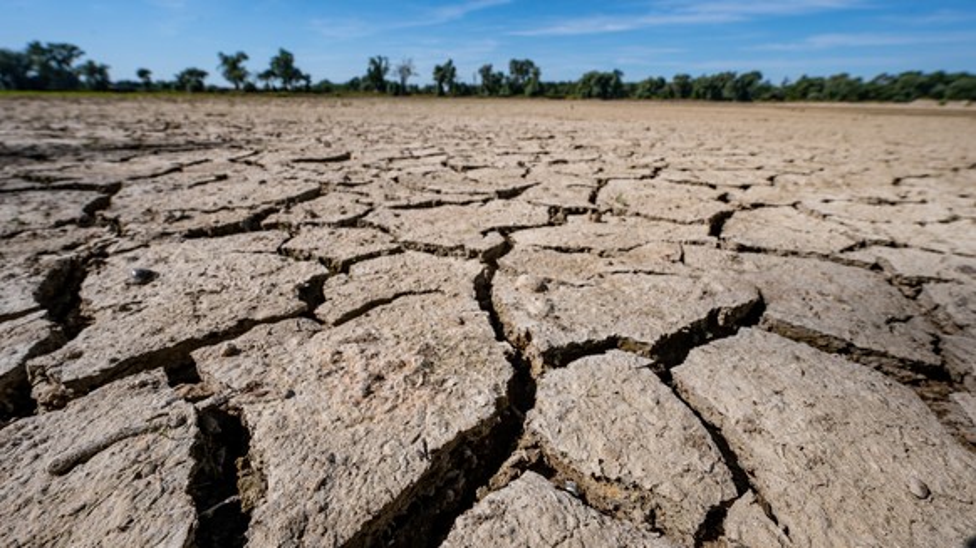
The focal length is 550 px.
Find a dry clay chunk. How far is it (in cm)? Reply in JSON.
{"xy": [173, 302], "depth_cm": 60.8}
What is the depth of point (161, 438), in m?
0.417
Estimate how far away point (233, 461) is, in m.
0.412
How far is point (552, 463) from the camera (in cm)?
42.4
